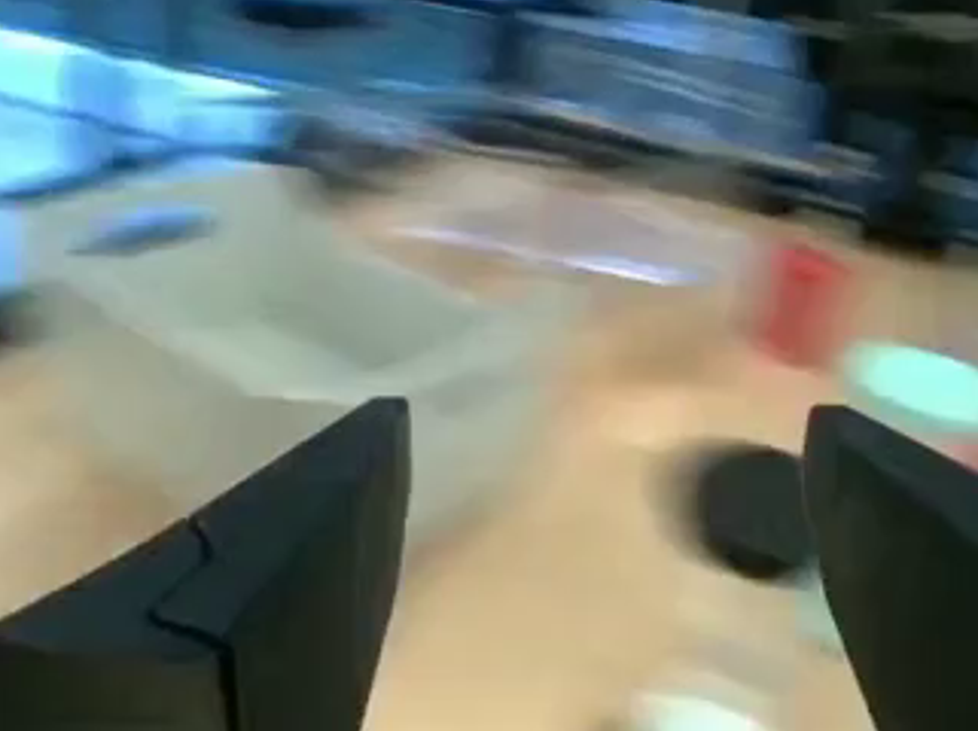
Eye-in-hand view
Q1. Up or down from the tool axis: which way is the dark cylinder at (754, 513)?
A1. Down.

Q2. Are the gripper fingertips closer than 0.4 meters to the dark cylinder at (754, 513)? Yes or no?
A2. Yes.

